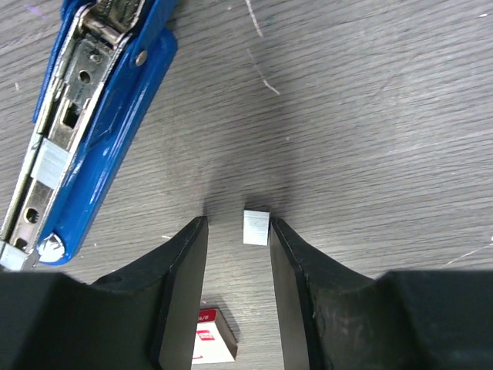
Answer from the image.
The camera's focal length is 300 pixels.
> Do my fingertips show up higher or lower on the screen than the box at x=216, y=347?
higher
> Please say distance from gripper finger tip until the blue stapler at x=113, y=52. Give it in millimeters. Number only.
91
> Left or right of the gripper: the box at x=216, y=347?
left
